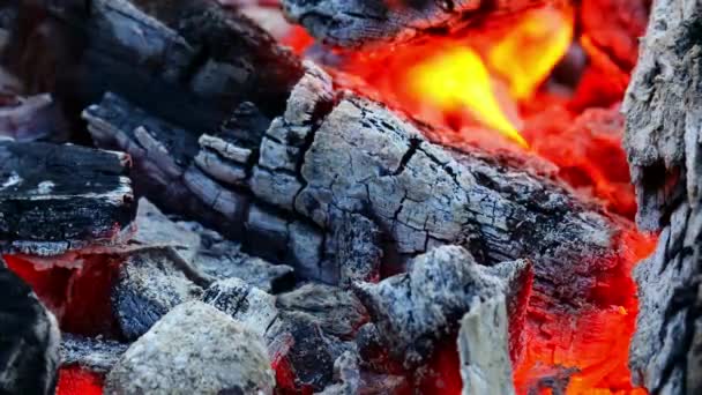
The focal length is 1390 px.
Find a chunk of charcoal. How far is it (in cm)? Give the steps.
Position in the image: (430, 299)
Edges: (379, 329), (527, 262)
Apparent size = √((527 - 379)² + (329 - 262)²) = 162 px
Actual size ≈ 5.5 cm
Depth = focal length · actual size / apparent size = 1390 · 5.5 / 162 = 47.2 cm
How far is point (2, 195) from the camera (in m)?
0.54
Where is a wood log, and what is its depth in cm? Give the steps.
Position in the image: (366, 185)
Edges: (94, 134), (615, 240)
Apparent size = √((615 - 94)² + (240 - 134)²) = 532 px
Actual size ≈ 22.0 cm
Depth = focal length · actual size / apparent size = 1390 · 22.0 / 532 = 57.5 cm
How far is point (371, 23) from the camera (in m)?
0.61
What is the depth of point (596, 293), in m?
0.55
